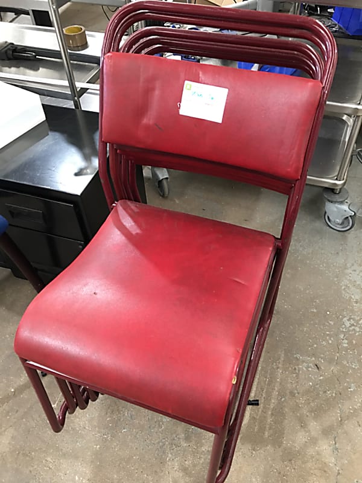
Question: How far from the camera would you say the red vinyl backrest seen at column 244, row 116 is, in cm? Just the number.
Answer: 122.7

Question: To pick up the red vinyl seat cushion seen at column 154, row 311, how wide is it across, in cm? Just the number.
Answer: 44.8

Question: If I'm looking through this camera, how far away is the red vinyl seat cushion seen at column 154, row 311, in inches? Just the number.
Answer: 46.8

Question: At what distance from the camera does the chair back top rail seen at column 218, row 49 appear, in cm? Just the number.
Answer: 126.7

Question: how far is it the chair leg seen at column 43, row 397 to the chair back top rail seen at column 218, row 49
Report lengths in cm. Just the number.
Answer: 80.4

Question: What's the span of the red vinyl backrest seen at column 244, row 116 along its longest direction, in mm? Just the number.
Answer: 417

